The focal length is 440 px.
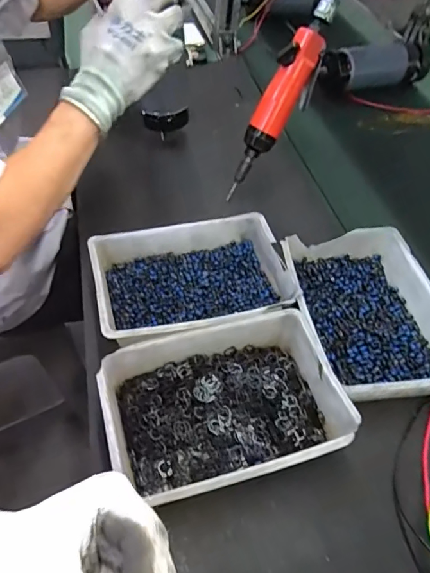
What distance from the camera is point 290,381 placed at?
43.2cm

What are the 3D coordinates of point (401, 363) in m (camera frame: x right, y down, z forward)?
(0.188, 0.079, 0.458)

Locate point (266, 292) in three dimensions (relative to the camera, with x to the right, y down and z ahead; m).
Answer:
(0.057, 0.008, 0.509)

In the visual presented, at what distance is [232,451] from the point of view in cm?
38.1

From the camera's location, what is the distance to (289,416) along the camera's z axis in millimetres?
407

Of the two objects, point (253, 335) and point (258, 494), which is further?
point (253, 335)

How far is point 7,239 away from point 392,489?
429 mm

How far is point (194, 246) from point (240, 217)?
64 mm

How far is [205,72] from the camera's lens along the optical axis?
3.051 feet

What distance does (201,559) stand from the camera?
1.099ft

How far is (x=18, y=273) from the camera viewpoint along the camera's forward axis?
646 mm

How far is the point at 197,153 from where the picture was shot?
73.2cm

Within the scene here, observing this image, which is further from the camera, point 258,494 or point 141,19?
point 141,19

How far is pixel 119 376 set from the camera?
1.348 ft

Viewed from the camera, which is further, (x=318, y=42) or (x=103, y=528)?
(x=318, y=42)

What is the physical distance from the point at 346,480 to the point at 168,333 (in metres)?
0.203

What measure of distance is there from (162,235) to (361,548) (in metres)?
0.364

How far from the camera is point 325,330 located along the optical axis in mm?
483

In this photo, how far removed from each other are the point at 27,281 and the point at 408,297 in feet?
1.721

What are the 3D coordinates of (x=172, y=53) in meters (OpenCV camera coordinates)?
(-0.046, -0.245, 0.483)

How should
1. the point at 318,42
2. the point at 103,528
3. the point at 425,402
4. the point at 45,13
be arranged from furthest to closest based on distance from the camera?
the point at 45,13 → the point at 318,42 → the point at 425,402 → the point at 103,528

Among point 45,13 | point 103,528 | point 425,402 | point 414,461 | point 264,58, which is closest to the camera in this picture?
point 103,528

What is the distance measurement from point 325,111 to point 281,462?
0.763 metres
